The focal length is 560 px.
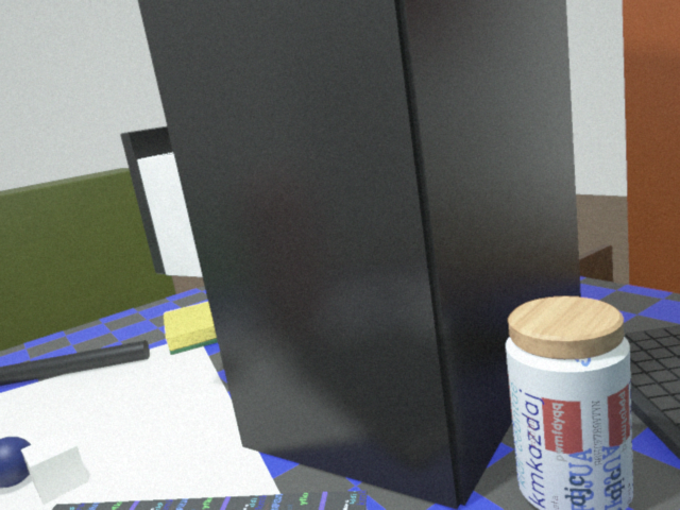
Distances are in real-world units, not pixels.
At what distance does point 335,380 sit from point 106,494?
22.1cm

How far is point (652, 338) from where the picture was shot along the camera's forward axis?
535mm

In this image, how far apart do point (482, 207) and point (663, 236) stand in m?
1.332

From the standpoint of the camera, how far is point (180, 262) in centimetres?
49.0

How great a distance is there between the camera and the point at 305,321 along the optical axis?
1.322 ft

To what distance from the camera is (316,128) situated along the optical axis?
0.347 metres

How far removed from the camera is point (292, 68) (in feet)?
1.126

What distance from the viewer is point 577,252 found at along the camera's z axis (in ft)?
2.166

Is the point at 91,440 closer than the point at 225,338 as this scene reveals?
No

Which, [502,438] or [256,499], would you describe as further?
[502,438]

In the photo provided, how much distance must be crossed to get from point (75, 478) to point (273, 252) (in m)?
0.268

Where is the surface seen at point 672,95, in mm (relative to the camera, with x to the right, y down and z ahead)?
(819, -395, 1379)

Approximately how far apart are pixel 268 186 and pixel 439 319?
5.73 inches

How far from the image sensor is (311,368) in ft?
1.358

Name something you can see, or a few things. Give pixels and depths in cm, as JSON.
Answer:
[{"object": "sponge", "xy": [189, 328], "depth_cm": 72.7}, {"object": "block", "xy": [55, 466], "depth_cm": 46.0}, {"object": "jar", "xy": [571, 404], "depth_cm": 32.6}]

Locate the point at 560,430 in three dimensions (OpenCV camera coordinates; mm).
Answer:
(132, 105, 334)

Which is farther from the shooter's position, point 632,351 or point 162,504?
point 632,351

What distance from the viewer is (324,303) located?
1.271 ft
